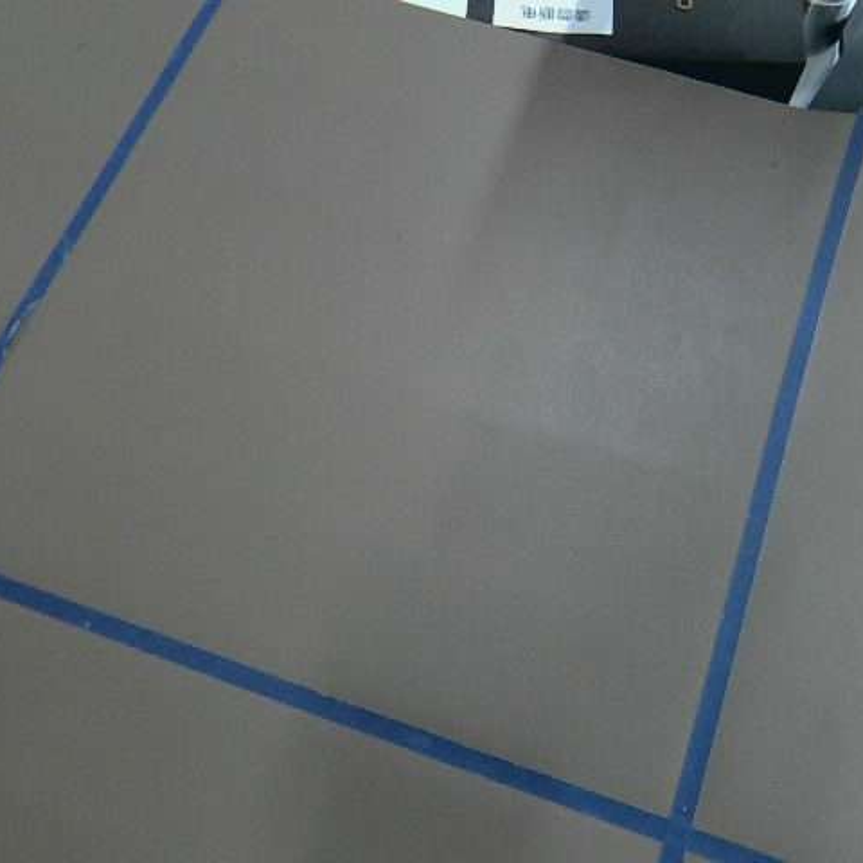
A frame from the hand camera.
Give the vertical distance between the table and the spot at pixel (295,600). roughly 0.0 centimeters
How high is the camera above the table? roughly 40.4 centimeters
